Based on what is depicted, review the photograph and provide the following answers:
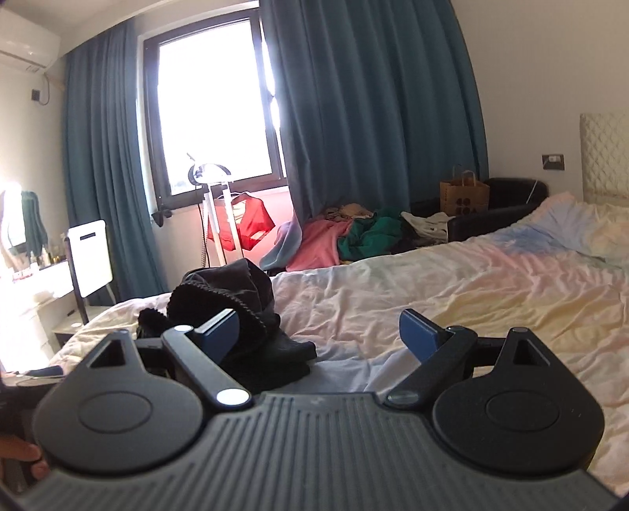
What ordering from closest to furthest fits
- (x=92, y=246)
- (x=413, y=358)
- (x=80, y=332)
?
(x=413, y=358), (x=80, y=332), (x=92, y=246)

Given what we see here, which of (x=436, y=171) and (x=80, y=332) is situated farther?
(x=436, y=171)

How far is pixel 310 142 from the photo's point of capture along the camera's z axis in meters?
1.632

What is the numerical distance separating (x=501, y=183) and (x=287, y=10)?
1778mm

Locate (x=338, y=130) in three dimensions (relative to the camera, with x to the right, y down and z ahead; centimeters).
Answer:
(10.7, -69.5, 170.0)

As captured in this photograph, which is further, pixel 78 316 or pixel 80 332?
pixel 78 316

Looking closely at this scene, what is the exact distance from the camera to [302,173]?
62.88 inches

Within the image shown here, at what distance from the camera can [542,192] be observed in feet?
4.115

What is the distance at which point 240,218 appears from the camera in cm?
150.7

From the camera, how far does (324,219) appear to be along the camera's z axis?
1651 mm

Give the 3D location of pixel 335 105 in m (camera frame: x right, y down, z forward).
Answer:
(0.090, -0.848, 1.663)

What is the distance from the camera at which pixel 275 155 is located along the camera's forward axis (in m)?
1.904

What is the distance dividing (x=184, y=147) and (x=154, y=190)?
1.225 ft

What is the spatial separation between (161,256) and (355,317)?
1714mm

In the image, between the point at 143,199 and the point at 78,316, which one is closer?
the point at 78,316

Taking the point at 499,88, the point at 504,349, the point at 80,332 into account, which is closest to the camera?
the point at 504,349

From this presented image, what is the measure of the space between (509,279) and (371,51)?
1.677 metres

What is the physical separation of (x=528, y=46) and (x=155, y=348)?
74.69 inches

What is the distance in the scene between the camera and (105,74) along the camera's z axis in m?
1.474

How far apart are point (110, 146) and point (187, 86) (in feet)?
2.313

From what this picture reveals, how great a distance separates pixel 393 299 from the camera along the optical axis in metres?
0.640

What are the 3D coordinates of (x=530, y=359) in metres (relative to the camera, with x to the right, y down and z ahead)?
(0.063, 0.035, 0.067)

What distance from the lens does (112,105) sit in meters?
1.523
